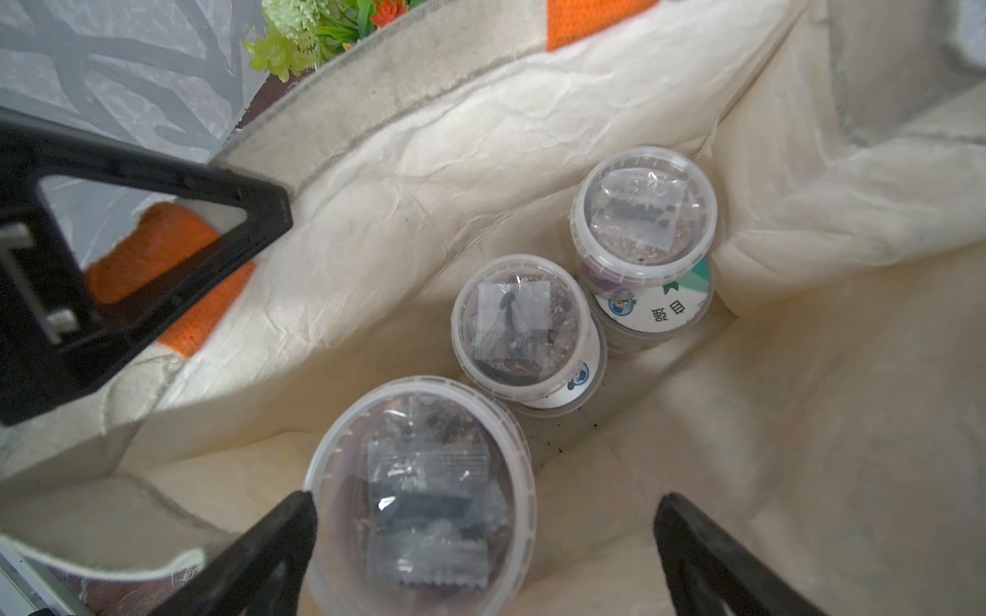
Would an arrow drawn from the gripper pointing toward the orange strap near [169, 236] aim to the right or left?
left
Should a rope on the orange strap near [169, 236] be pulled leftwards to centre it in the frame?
no
